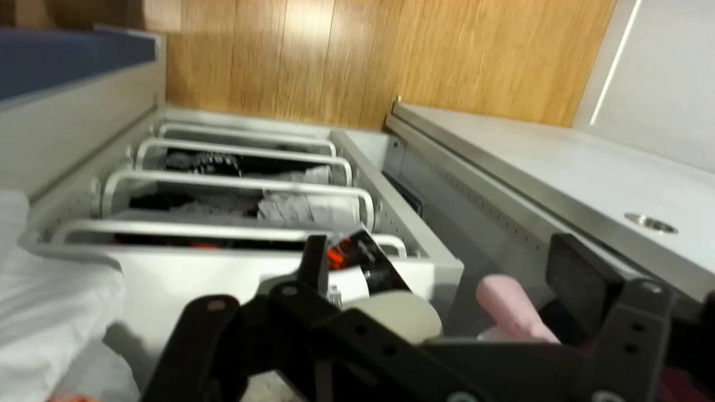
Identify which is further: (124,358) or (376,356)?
(124,358)

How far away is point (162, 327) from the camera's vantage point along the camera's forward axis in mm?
446

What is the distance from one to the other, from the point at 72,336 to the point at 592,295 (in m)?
0.34

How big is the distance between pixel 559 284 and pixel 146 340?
1.455 feet

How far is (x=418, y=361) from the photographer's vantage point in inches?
3.18

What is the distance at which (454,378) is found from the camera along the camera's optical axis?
0.246 feet

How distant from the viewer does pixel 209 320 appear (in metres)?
0.10

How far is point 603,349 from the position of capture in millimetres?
85

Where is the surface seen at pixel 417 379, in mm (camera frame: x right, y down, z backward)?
(10, 32, -75)

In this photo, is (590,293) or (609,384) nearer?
(609,384)

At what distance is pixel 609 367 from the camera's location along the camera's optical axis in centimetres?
7.8

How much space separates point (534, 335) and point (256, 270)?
280 millimetres

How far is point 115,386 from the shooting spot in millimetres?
407

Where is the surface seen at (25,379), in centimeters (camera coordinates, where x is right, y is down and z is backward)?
(-21.6, 11.4, -26.5)

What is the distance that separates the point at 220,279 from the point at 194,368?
37.4 centimetres

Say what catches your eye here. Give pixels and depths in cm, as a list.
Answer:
- dark mag [363, 257]: 44.9 cm

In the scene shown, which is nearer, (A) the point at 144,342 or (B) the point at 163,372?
(B) the point at 163,372

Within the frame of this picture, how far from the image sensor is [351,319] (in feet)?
0.32
